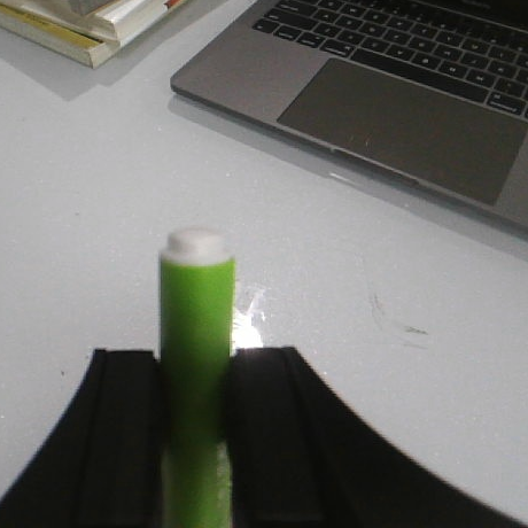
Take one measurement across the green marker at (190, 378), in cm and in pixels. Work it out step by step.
Physical size ~ 1.1 cm
Opposite edges: (164, 378), (224, 378)
Size in pixels = 224 - 164 = 60 px
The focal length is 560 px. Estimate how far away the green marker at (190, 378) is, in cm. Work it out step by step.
Depth = focal length * physical size / size in pixels = 560 * 1.1 / 60 = 10.3 cm
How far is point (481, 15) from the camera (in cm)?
44.0
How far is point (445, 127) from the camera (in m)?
0.36
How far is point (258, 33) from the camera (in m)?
0.43
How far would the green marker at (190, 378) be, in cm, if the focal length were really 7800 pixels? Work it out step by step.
Depth = focal length * physical size / size in pixels = 7800 * 1.1 / 60 = 143.0 cm
